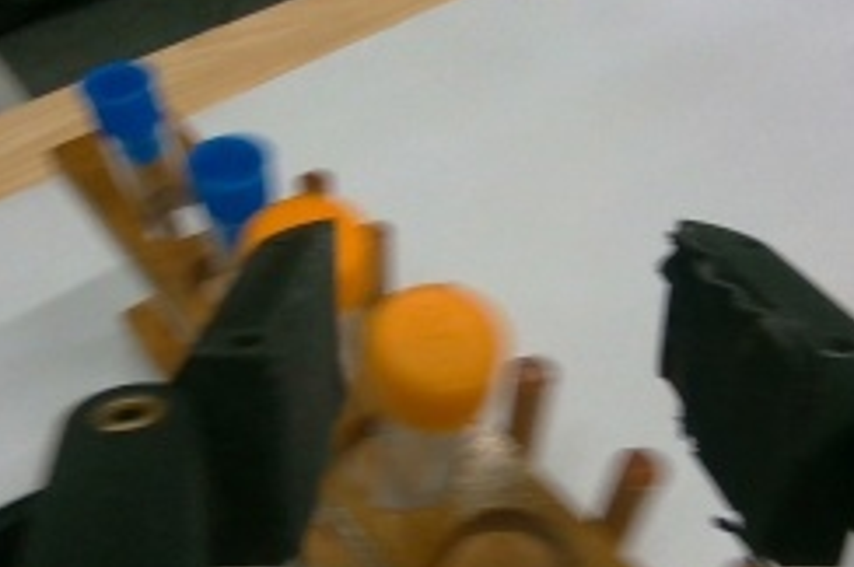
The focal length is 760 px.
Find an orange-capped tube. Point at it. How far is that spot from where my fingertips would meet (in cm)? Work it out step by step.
Where the fingertips would meet: pixel (498, 307), depth: about 11.4 cm
Orange-capped tube: pixel (428, 369), depth: about 11.1 cm
Forward = object depth - fingertip depth = 11.1 - 11.4 = -0.3 cm
Right of the fingertips: about -1.0 cm
Down from the fingertips: about 0.9 cm
Total distance = sqrt(forward^2 + right^2 + down^2) = sqrt((-0.3)^2 + (-1.0)^2 + 0.9^2) = 1.4 cm
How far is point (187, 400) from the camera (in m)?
0.074
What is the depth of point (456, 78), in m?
0.389
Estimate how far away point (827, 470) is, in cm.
7.4
